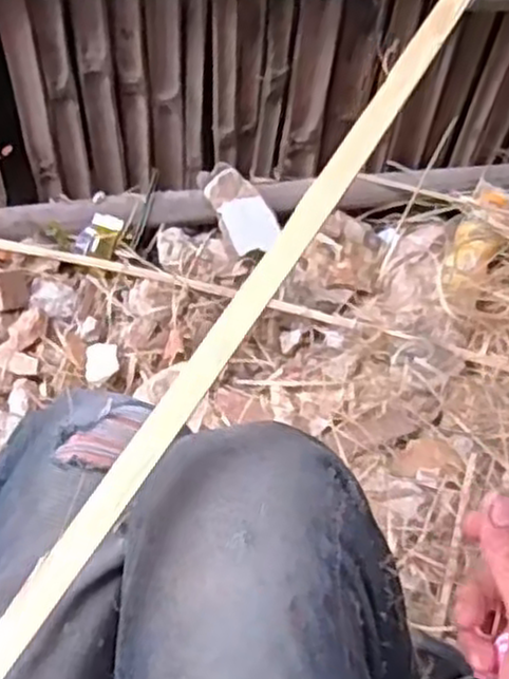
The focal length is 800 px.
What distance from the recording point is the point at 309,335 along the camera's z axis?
3.346 ft

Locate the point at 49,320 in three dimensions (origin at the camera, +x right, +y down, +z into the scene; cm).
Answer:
(-24.4, -2.2, 93.5)

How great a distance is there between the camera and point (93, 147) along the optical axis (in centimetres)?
98.9

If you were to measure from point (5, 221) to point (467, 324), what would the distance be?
583 mm

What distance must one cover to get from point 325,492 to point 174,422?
89mm

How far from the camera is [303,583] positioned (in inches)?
14.71

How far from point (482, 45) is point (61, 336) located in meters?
0.617

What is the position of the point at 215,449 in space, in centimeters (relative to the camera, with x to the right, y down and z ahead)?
(-2.0, 5.6, 40.3)

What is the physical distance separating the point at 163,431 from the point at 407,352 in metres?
0.657

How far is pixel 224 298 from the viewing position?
3.242ft

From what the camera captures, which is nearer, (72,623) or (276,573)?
(276,573)

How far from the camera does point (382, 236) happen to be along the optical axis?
3.657 feet

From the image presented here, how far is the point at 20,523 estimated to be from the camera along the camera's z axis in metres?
0.437

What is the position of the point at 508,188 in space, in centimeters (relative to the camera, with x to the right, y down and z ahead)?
(34.0, -20.2, 112.1)

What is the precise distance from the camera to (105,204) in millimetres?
985

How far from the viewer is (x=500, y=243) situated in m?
1.031

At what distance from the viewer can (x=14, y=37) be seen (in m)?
0.862

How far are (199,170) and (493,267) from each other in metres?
0.390

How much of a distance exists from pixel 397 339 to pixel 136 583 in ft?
2.108
